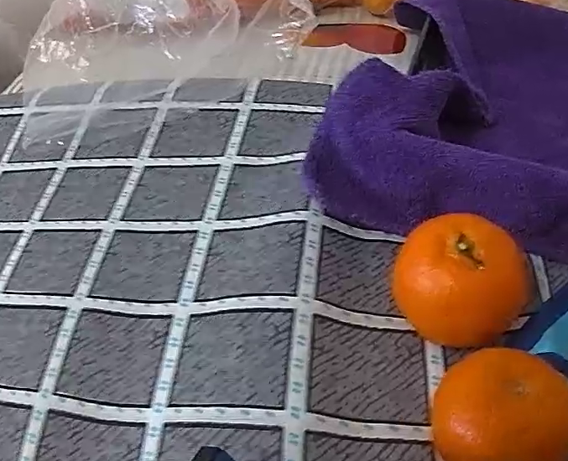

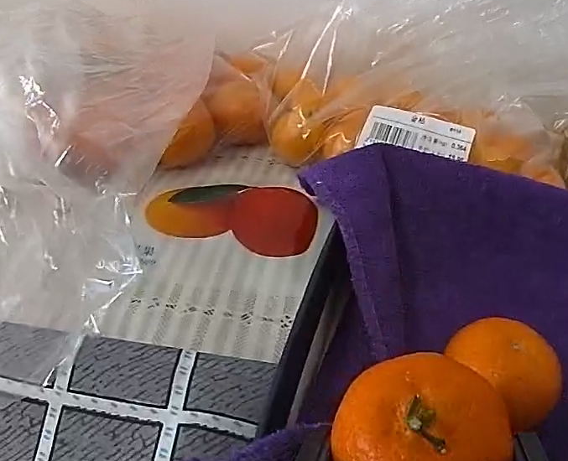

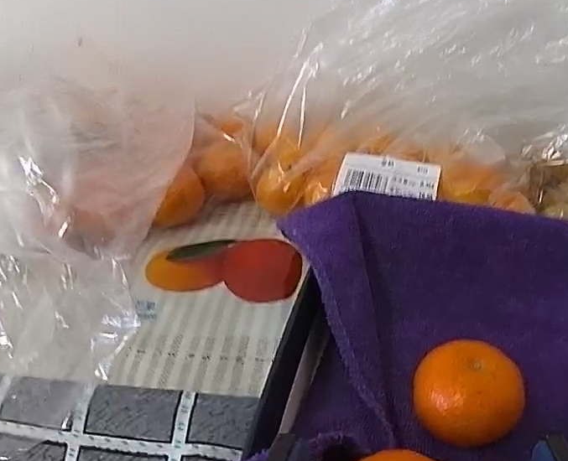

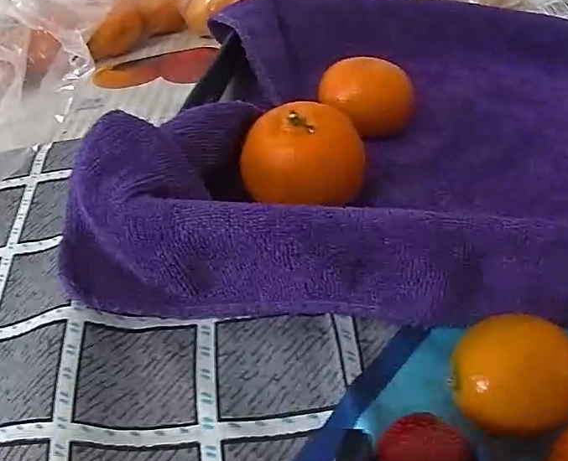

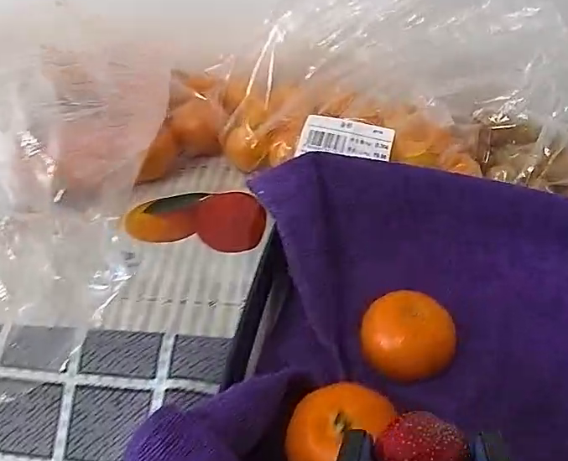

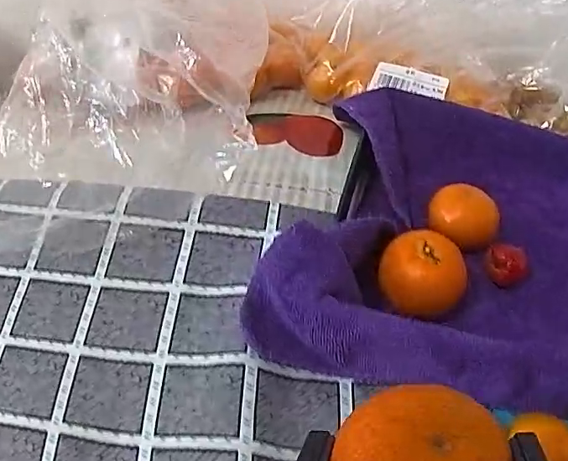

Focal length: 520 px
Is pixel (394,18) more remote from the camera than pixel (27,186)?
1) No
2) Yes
2
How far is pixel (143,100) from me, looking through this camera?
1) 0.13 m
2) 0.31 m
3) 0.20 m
2
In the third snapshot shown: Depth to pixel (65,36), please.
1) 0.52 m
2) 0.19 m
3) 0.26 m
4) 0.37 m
4
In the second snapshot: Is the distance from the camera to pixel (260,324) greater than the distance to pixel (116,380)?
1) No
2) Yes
2
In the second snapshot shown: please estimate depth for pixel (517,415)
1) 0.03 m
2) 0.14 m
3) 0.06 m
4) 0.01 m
2
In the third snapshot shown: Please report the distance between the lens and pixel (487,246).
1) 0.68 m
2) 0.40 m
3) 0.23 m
3
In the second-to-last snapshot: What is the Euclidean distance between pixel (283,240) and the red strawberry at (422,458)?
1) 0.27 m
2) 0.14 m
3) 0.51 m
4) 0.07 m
2
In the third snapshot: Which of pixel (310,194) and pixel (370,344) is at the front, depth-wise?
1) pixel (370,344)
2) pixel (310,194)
1
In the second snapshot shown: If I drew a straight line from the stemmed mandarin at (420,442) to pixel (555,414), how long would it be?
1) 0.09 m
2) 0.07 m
1
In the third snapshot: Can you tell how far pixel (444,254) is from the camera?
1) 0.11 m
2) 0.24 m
2
